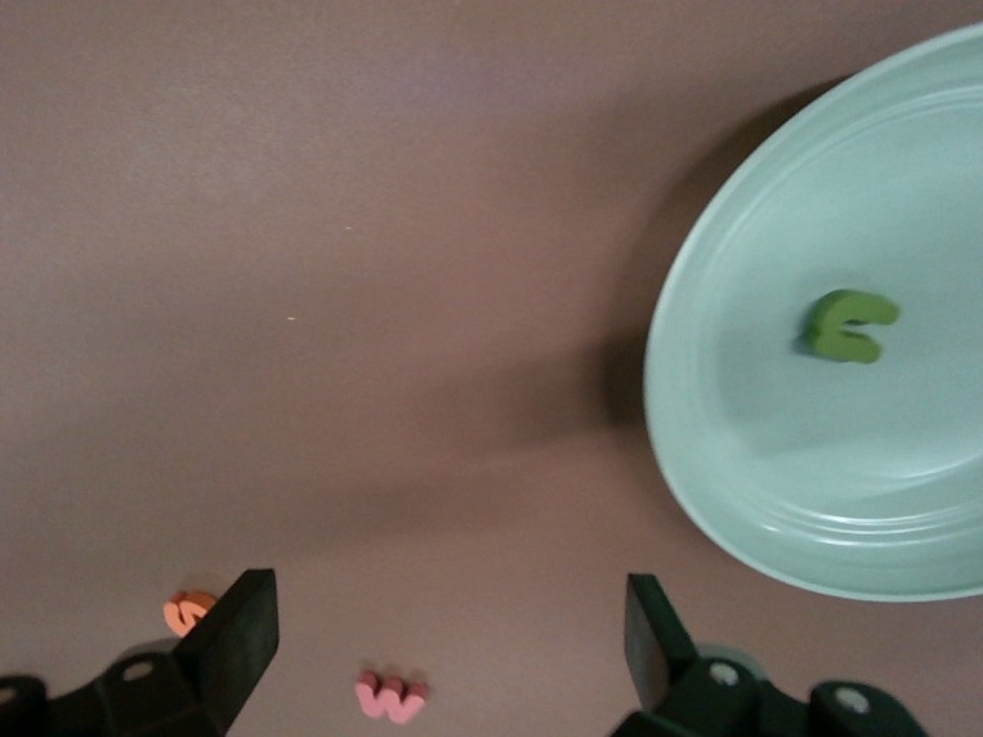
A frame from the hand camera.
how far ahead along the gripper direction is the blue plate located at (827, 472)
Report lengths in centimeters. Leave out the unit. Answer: 6.9
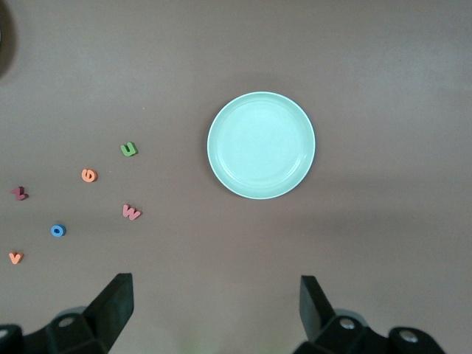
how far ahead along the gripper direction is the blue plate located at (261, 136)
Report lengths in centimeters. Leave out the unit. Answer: 39.0
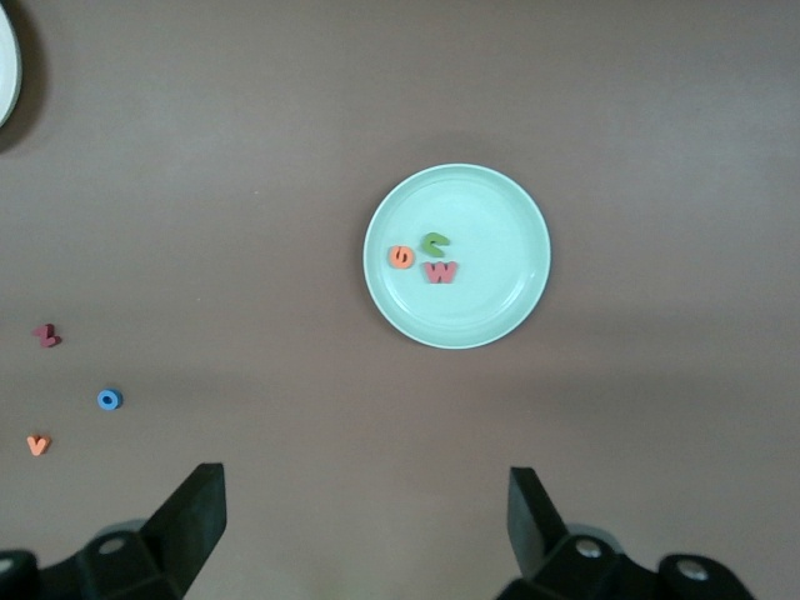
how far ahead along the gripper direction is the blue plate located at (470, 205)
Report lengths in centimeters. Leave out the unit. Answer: 37.7
